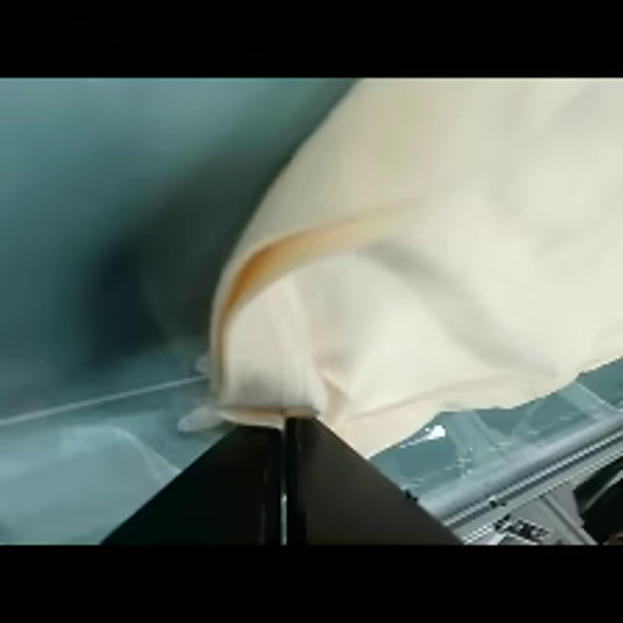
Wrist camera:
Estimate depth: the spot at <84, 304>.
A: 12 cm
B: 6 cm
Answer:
A
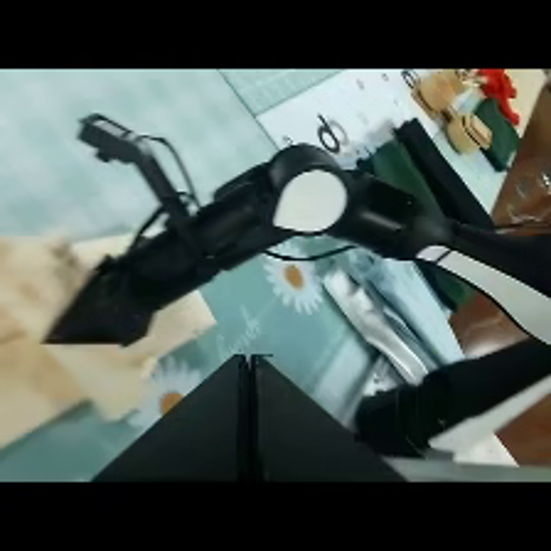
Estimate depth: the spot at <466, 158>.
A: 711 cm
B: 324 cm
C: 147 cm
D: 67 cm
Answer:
C
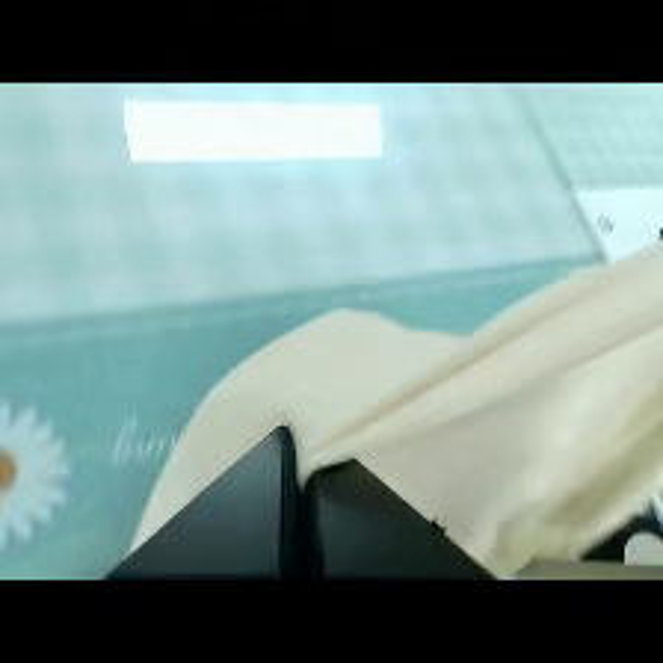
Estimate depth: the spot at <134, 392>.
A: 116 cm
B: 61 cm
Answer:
B
